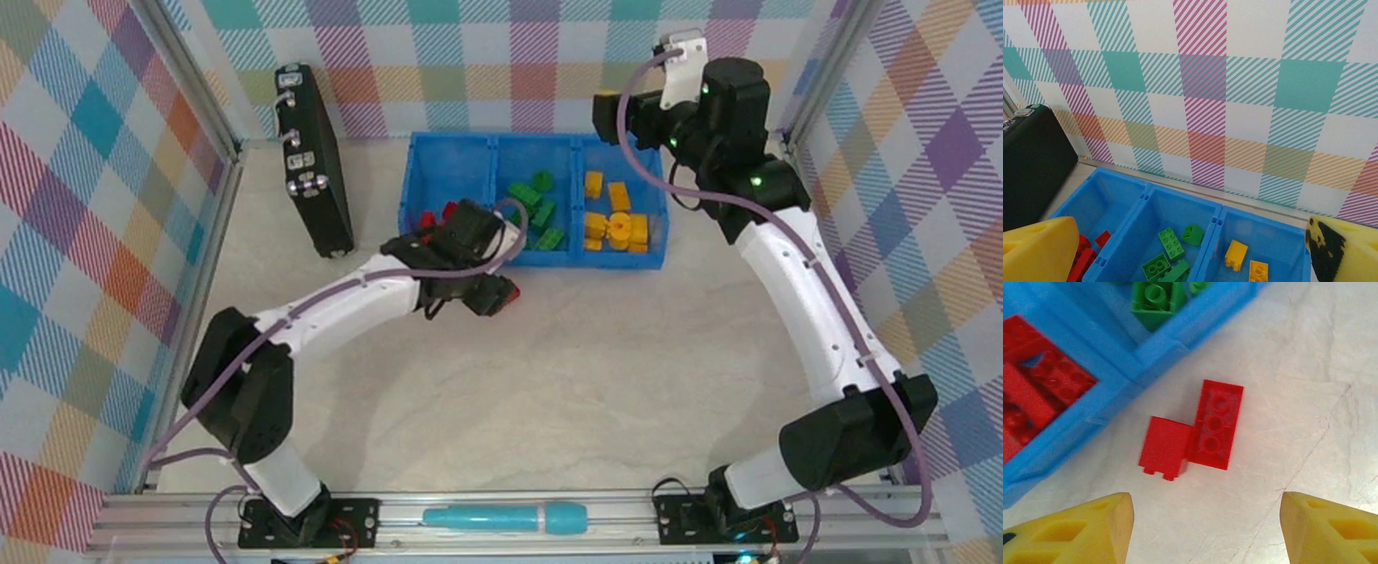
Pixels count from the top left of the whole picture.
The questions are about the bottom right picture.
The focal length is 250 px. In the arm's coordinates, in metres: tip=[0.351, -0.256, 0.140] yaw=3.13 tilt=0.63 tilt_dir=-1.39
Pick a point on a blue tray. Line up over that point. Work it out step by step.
Blue tray: at (1189, 327)
Where the gripper would land: (1224, 475)
Gap right in the picture ≈ -0.018 m
Gap up in the picture ≈ 0.101 m
Picture right, in the arm's axes = (cos(yaw), sin(yaw)) = (cos(3.13), sin(3.13)) = (-1.000, 0.012)
Picture up, in the arm's axes = (-sin(yaw), cos(yaw)) = (-0.012, -1.000)
Move = gap right × picture right + gap up × picture up = -0.018 × (-1.000, 0.012) + 0.101 × (-0.012, -1.000) = (0.017, -0.101) m
Goal = tip + move = (0.351, -0.256) + (0.017, -0.101) = (0.368, -0.357) m
Length of the move = √(0.017² + (-0.101)²) = 0.102 m
Lined up before the move (within 0.02 m)? 0.102 ≥ 0.02, so no
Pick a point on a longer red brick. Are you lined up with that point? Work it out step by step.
Longer red brick: at (1215, 424)
Where the gripper would land: (1224, 475)
Gap right in the picture ≈ -0.004 m
Gap up in the picture ≈ 0.040 m
Picture right, in the arm's axes = (cos(yaw), sin(yaw)) = (cos(3.13), sin(3.13)) = (-1.000, 0.012)
Picture up, in the arm's axes = (-sin(yaw), cos(yaw)) = (-0.012, -1.000)
Move = gap right × picture right + gap up × picture up = -0.004 × (-1.000, 0.012) + 0.040 × (-0.012, -1.000) = (0.004, -0.040) m
Goal = tip + move = (0.351, -0.256) + (0.004, -0.040) = (0.355, -0.296) m
Length of the move = √(0.004² + (-0.040)²) = 0.040 m
Lined up (within 0.02 m)? 0.040 ≥ 0.02, so no
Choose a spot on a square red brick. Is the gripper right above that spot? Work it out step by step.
Square red brick: at (1166, 447)
Where the gripper would land: (1224, 475)
Gap right in the picture ≈ -0.040 m
Gap up in the picture ≈ 0.023 m
Picture right, in the arm's axes = (cos(yaw), sin(yaw)) = (cos(3.13), sin(3.13)) = (-1.000, 0.012)
Picture up, in the arm's axes = (-sin(yaw), cos(yaw)) = (-0.012, -1.000)
Move = gap right × picture right + gap up × picture up = -0.040 × (-1.000, 0.012) + 0.023 × (-0.012, -1.000) = (0.040, -0.023) m
Goal = tip + move = (0.351, -0.256) + (0.040, -0.023) = (0.391, -0.279) m
Length of the move = √(0.040² + (-0.023)²) = 0.046 m
Lined up (within 0.02 m)? 0.046 ≥ 0.02, so no
